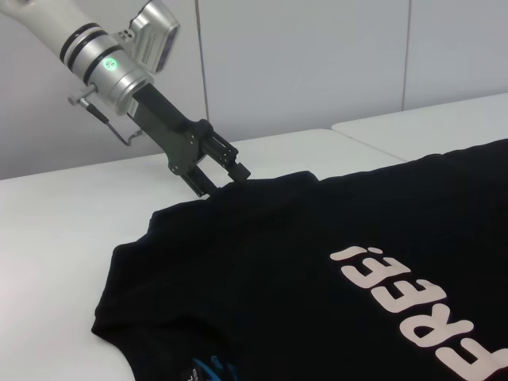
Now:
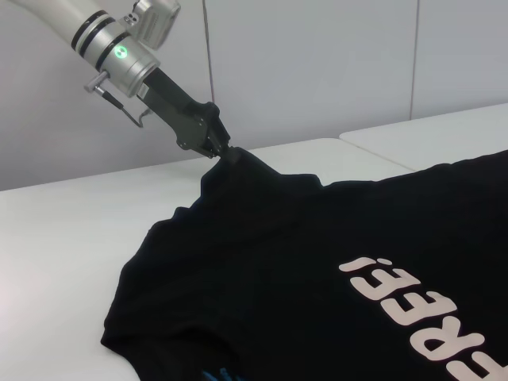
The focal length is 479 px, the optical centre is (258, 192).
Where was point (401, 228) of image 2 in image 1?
[392, 217]
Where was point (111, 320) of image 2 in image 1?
[102, 309]
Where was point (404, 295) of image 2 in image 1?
[394, 283]
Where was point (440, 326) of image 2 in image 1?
[429, 313]
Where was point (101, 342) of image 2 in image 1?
[92, 330]
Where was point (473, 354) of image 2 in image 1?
[462, 341]
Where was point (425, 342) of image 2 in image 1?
[415, 329]
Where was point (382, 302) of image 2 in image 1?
[372, 290]
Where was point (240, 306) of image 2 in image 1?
[231, 295]
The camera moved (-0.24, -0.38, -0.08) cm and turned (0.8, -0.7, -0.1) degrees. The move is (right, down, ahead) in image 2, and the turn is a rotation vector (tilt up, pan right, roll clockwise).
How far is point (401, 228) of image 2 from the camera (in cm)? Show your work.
Match in image 1: (392, 217)
Lens distortion: small
Without the rotation = (392, 217) rotated by (-0.8, 0.7, 0.1) degrees = (398, 224)
Disparity in y = 224 - 228 = -4 px, too small to triangulate
Depth ≈ 51.6 cm
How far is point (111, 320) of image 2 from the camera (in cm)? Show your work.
Match in image 1: (102, 309)
Lens distortion: small
Without the rotation = (102, 309) rotated by (-0.8, 0.7, 0.1) degrees = (108, 315)
Disparity in y = 315 - 320 = -5 px, too small to triangulate
Depth ≈ 39.3 cm
